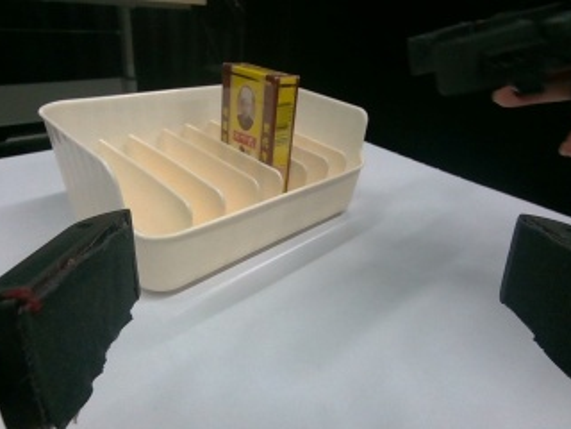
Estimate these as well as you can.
is the spot at pixel (279, 317) further away than 10 centimetres from cam Answer: Yes
How far away does the spot at pixel (448, 361) sit from the point where this was shot? Write numbers in words. Answer: Twenty-three centimetres
Quick one: depth of the spot at pixel (47, 59)? Write numbers in words. Answer: One hundred seventy centimetres
how far away is the spot at pixel (516, 47) from the camera in this shot
Write numbers in words. Answer: Seventeen centimetres
